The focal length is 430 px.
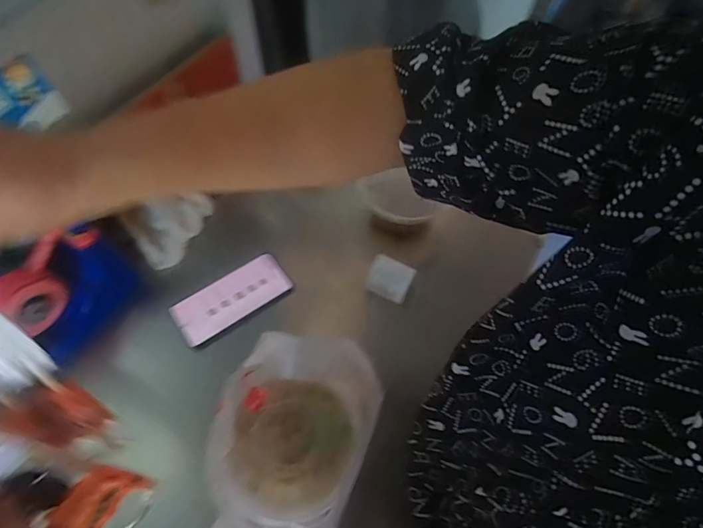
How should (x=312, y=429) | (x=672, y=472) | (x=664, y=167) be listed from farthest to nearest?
(x=312, y=429), (x=672, y=472), (x=664, y=167)

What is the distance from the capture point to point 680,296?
0.598 feet

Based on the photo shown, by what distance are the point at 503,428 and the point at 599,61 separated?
8.75 inches

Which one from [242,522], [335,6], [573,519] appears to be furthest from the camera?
[335,6]

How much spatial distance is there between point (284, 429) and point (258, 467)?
0.132 feet

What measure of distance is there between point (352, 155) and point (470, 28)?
1.293 m

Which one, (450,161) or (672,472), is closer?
(672,472)

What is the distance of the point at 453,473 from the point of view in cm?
33.6

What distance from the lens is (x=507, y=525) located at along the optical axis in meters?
0.260

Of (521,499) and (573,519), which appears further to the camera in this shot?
(521,499)

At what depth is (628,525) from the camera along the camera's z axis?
20.5 cm

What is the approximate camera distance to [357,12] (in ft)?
4.706

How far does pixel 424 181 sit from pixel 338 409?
0.259 metres

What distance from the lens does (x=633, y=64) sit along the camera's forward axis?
7.66 inches

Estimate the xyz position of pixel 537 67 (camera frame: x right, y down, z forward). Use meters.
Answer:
(0.098, -0.104, 0.227)

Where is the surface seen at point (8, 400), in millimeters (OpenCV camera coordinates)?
(-191, 76, 239)

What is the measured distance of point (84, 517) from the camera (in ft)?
0.965

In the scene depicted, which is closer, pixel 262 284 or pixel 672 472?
pixel 672 472

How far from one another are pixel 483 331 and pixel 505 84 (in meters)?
0.144

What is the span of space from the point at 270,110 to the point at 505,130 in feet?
0.423

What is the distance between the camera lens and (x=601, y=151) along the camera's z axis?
203 millimetres

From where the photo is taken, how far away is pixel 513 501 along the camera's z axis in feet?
0.860

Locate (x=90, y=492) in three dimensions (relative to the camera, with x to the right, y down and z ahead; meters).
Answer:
(-0.181, 0.158, 0.297)
